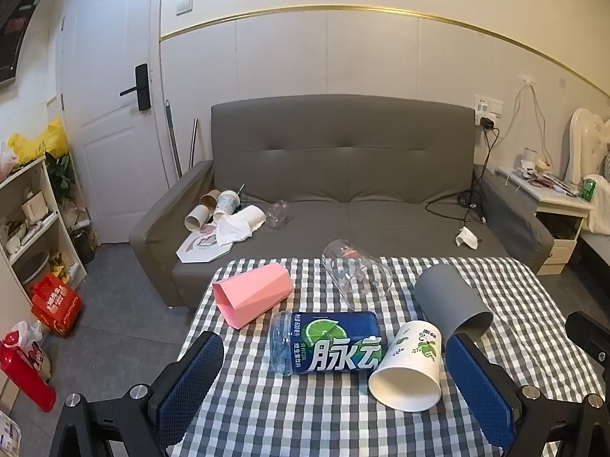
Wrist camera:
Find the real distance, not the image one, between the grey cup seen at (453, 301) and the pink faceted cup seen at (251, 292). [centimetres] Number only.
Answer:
24
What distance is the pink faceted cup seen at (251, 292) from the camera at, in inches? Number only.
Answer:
12
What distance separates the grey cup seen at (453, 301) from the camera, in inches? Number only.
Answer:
11
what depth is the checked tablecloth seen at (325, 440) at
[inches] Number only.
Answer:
9
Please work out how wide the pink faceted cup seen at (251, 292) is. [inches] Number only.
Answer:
2
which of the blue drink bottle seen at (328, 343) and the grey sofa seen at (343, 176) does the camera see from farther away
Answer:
grey sofa
